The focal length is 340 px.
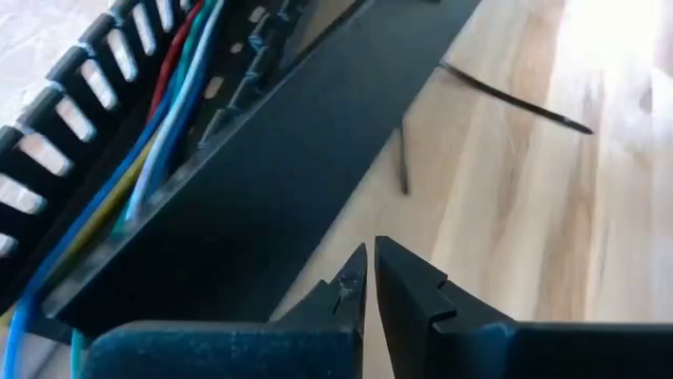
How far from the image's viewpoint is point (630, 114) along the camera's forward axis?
0.788 ft

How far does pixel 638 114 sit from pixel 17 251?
356 millimetres

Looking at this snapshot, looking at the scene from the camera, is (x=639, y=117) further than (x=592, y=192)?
Yes

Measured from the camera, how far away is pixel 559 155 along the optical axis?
0.207 meters

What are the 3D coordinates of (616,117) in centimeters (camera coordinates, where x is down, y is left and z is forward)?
(-5.2, -19.4, 23.5)

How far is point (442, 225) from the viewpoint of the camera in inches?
6.57

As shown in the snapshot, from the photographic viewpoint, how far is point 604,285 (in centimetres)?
18.5

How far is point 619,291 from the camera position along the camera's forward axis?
187 mm

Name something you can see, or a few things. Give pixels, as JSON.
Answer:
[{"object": "black slotted duct", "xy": [74, 116]}, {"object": "cables", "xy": [162, 137]}]

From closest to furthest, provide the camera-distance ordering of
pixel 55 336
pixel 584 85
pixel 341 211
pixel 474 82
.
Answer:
pixel 55 336, pixel 341 211, pixel 474 82, pixel 584 85

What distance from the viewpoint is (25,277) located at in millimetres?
111

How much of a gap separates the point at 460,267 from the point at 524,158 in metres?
0.082

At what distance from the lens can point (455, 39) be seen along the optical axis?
0.213 m

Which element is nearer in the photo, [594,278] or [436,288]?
[436,288]

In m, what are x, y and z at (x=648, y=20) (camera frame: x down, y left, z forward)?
(-0.146, -0.263, 0.288)

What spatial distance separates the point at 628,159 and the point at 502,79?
0.104 metres

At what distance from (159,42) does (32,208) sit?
0.079 m

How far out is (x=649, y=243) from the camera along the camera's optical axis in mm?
205
